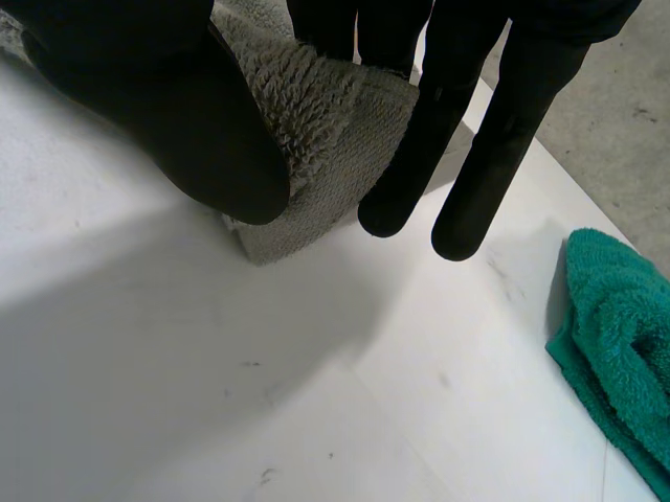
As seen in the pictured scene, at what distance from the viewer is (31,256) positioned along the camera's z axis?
0.120 meters

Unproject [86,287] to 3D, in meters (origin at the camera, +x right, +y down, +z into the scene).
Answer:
(-0.074, 0.012, 0.124)

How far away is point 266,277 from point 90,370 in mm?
69

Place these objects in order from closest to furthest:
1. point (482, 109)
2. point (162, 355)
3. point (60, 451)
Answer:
point (60, 451), point (162, 355), point (482, 109)

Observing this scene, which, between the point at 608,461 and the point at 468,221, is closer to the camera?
the point at 468,221

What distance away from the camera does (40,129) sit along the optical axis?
0.473 feet

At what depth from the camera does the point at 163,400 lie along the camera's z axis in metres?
0.119

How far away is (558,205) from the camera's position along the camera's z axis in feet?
1.466

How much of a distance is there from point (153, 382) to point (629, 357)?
8.86 inches

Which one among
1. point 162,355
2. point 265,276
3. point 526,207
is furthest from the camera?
point 526,207

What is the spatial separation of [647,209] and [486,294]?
17.32 inches

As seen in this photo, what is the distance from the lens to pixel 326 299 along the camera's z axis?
0.175 m

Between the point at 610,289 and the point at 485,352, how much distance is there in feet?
0.301

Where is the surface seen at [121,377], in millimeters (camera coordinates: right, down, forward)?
(-60, 37, 117)

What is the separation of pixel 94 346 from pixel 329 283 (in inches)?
3.69

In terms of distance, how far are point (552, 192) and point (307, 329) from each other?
0.410 metres

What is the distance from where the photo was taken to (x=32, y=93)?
5.92 inches

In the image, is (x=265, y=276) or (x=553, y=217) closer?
(x=265, y=276)

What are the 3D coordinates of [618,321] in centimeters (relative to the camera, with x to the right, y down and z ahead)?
(14.9, 3.9, 21.2)

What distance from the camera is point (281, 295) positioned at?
163mm

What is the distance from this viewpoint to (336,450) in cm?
14.0

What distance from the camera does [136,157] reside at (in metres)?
0.161

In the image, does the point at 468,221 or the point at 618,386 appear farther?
the point at 618,386
